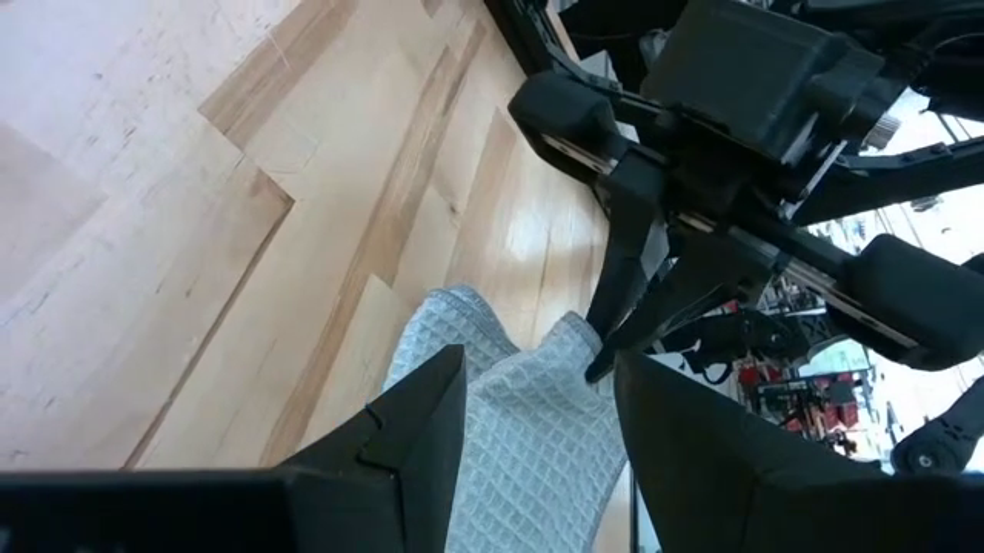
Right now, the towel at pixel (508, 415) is 4 in from the gripper tips.
